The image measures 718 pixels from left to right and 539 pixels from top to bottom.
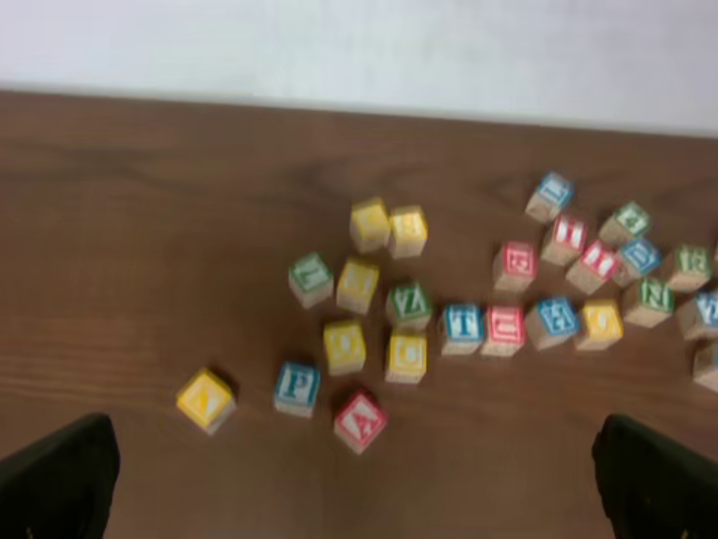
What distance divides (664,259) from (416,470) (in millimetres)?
338

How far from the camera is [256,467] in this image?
1.216 ft

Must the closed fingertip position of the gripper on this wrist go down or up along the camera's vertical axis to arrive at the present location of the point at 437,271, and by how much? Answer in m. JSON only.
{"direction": "up", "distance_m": 0.032}

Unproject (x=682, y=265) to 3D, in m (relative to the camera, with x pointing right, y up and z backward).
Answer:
(0.306, 0.004, -0.461)

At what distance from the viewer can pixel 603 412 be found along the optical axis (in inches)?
16.38

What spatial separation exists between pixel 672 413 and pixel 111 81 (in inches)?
25.59

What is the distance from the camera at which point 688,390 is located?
433 millimetres

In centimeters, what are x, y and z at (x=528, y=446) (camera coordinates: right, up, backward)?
(13.8, -14.5, -39.7)

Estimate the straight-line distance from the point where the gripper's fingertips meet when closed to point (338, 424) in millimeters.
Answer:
281

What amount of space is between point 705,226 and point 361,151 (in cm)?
38.1

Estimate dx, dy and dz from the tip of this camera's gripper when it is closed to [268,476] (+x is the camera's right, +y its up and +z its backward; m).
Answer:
(-0.067, -0.124, -0.273)

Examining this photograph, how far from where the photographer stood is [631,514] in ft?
0.28

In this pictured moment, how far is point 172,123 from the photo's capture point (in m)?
0.53

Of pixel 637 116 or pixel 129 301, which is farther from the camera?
pixel 637 116

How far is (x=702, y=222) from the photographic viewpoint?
528mm

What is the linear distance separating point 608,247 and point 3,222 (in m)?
0.60

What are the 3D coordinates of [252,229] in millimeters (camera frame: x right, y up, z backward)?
(-105, 39, -475)

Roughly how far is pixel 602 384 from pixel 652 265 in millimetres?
125

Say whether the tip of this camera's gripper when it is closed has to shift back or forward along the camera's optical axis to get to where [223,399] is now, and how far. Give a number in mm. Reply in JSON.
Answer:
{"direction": "forward", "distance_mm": 269}

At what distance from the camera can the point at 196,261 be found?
453mm

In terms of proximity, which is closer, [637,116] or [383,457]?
[383,457]

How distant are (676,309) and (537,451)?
21.0 cm

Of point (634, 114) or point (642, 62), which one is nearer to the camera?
point (642, 62)

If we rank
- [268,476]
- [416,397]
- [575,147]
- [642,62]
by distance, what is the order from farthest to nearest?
[575,147], [642,62], [416,397], [268,476]

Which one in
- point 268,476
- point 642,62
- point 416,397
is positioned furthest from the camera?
point 642,62

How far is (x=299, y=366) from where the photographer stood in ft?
1.25

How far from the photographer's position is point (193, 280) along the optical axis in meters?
0.44
